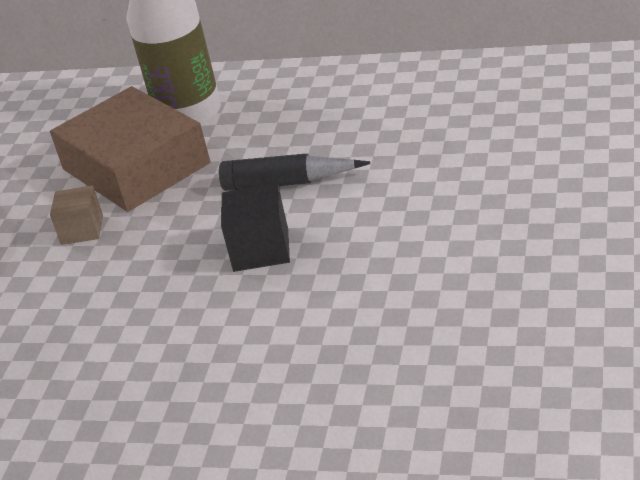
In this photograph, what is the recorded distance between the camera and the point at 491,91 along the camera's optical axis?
0.81 metres

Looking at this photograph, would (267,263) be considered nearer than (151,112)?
Yes

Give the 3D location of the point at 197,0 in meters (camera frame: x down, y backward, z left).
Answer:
(-0.217, -1.159, 0.111)

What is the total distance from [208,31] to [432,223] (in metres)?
0.52

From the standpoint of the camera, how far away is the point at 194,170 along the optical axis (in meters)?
0.79

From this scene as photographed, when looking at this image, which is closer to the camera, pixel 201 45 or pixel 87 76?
pixel 201 45

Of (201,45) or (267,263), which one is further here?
(201,45)

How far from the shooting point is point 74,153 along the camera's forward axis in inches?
31.15

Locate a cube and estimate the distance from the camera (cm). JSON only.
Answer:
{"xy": [255, 227], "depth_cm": 69.2}

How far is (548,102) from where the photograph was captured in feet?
2.60

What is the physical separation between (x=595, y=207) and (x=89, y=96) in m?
0.38

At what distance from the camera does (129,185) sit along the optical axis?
76.5cm

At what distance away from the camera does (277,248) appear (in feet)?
2.30

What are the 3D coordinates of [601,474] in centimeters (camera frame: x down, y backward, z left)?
(10.1, -55.3, -12.2)

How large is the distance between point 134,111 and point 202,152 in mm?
53

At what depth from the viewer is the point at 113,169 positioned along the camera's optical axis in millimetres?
756

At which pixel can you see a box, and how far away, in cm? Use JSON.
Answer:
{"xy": [130, 147], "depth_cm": 77.2}

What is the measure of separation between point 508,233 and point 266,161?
155mm

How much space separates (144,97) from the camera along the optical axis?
2.683 ft
